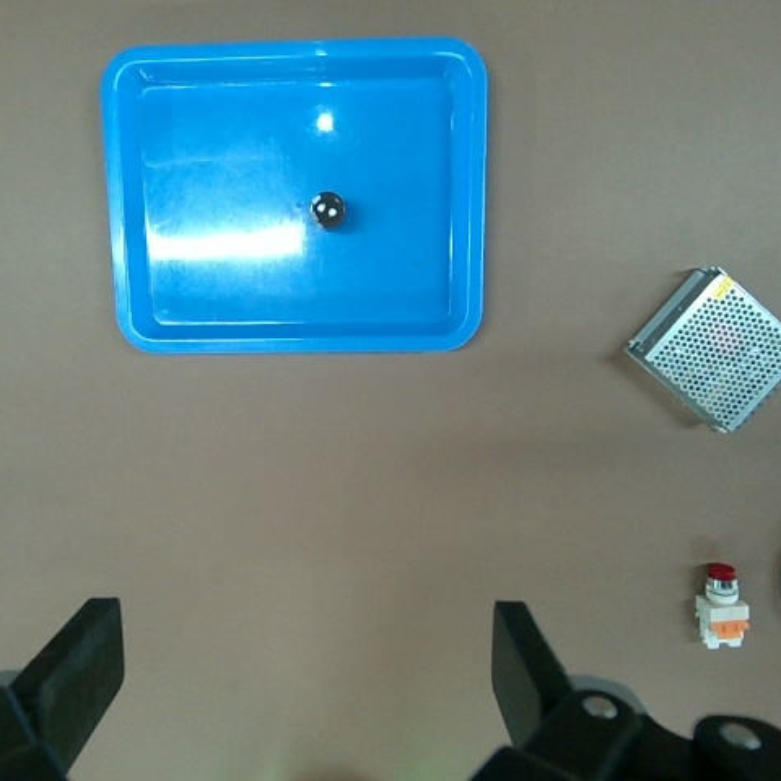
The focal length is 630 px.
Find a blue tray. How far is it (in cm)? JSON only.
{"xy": [130, 196], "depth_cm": 56.8}
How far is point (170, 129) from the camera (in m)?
0.570
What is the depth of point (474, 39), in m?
0.551
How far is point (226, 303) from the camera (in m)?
0.598
